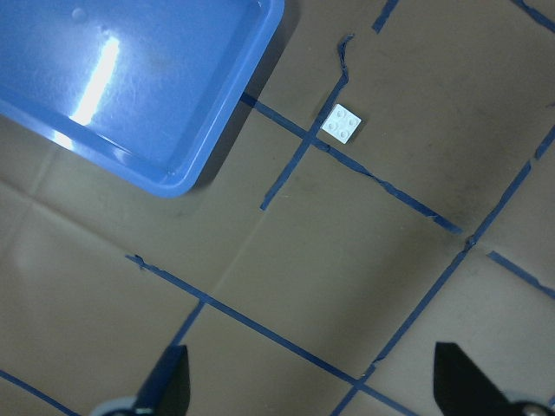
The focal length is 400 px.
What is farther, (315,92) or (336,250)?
(336,250)

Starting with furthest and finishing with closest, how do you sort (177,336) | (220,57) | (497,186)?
1. (177,336)
2. (497,186)
3. (220,57)

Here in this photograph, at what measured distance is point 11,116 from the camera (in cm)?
43.3

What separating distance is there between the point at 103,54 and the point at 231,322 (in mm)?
355

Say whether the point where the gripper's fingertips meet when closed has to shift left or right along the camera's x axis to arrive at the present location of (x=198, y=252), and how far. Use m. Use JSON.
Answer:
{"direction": "left", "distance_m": 0.116}

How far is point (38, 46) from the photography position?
0.444 m

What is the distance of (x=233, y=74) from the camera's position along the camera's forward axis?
0.435 meters

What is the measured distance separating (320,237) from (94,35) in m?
0.345

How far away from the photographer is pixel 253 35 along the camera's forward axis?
430 mm

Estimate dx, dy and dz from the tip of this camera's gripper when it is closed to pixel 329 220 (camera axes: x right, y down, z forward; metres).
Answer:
(0.045, -0.041, 0.327)

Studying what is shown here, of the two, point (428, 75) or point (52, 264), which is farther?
point (52, 264)

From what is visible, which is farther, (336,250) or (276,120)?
(336,250)

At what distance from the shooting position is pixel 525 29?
43.6 centimetres

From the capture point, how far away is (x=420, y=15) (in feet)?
1.423

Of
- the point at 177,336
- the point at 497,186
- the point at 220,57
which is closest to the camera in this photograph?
the point at 220,57

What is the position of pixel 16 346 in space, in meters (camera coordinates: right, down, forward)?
(-0.353, 0.188, 0.529)

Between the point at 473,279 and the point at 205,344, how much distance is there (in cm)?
35.4

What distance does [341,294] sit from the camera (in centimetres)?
50.8

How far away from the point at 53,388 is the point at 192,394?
19.1 cm

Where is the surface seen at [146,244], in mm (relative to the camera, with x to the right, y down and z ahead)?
(-169, 49, 496)

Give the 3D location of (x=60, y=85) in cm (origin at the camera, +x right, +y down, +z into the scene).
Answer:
(-25.3, -13.6, 45.3)

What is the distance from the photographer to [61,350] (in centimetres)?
53.0

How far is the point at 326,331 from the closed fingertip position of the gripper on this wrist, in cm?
37.8

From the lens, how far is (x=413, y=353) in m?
0.527

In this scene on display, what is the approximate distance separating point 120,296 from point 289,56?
36.1 centimetres

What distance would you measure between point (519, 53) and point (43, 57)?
53.1cm

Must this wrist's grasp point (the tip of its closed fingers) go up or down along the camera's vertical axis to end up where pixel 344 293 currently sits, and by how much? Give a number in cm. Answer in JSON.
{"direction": "down", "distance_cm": 5.2}
